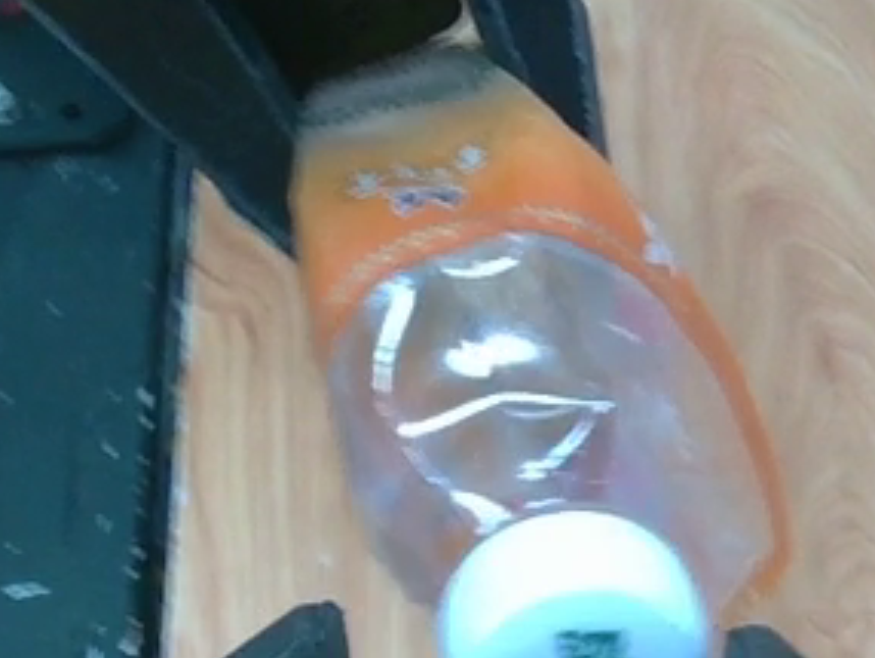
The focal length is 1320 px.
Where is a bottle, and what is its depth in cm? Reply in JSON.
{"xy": [546, 414], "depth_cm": 16.5}
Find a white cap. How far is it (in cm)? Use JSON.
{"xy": [573, 622], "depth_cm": 13.8}
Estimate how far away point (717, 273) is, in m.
0.362
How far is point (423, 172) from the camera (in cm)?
18.3
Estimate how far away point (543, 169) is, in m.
0.179
